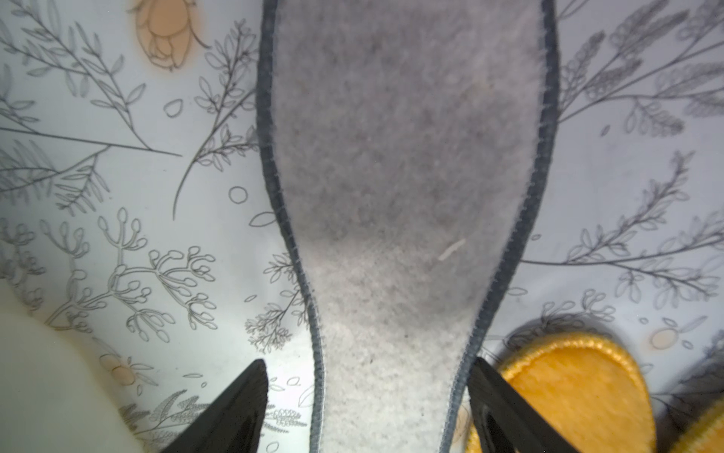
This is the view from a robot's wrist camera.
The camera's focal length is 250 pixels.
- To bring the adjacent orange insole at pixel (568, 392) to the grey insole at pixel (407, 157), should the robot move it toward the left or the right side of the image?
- left
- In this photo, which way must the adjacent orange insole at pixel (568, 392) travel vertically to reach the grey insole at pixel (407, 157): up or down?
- up
